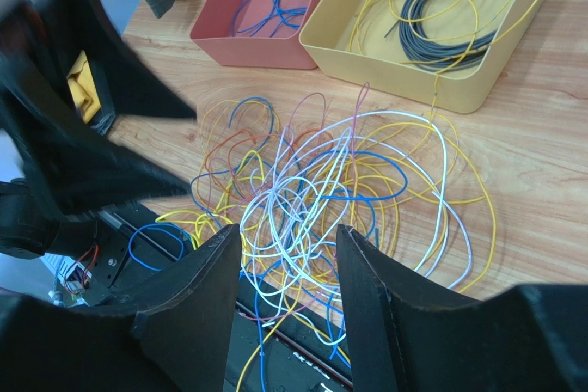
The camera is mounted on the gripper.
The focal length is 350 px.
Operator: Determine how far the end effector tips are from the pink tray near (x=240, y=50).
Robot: 35.2 centimetres
